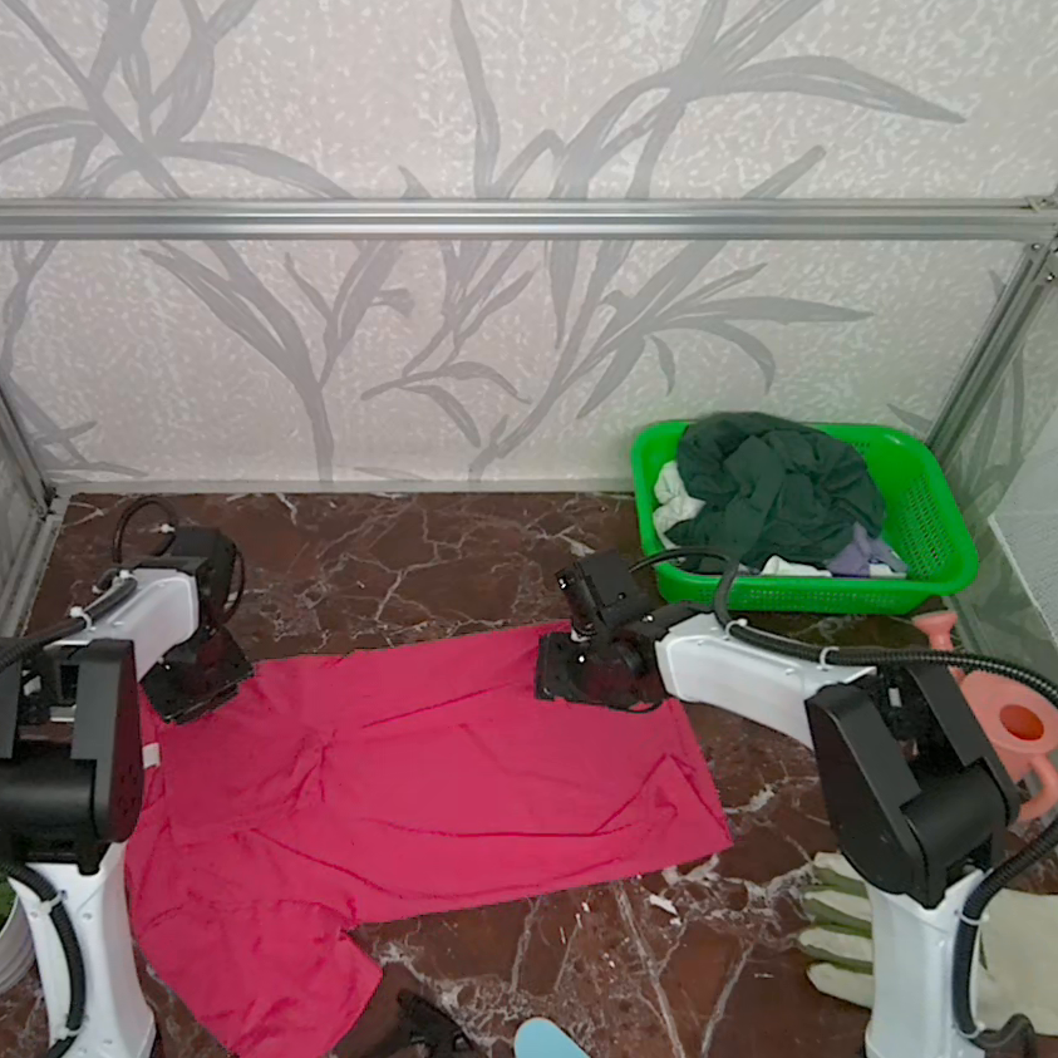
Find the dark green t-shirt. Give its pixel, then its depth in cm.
(769, 486), 106.5 cm
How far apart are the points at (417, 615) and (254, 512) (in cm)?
28.3
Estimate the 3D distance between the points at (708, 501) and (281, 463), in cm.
56.4
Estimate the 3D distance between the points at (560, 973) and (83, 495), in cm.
86.4
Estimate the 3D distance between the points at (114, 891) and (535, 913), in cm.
42.2
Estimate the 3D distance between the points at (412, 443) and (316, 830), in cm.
53.2
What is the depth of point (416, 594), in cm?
114.1
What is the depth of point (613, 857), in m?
0.928
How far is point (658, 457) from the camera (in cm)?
118.8
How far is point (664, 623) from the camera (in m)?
0.753
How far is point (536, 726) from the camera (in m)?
1.015
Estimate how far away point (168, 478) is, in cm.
128.2
